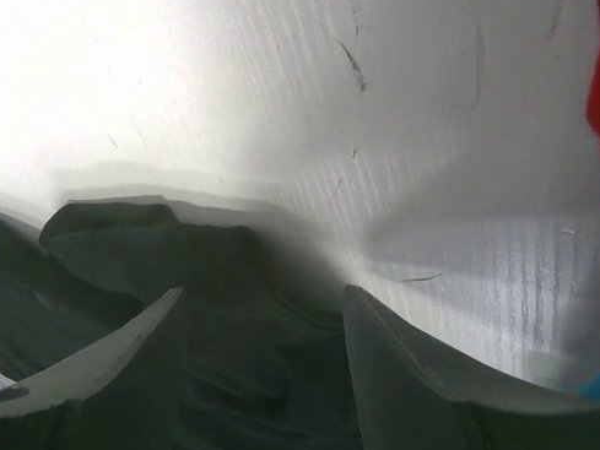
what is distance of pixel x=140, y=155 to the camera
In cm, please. 18.5 cm.
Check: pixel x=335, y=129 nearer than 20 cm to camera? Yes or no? Yes.
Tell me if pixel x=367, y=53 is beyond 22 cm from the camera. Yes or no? No.
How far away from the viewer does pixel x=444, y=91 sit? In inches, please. 4.3 in.
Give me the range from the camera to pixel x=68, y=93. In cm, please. 18.7 cm.
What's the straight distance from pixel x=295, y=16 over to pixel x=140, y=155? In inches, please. 3.7 in.
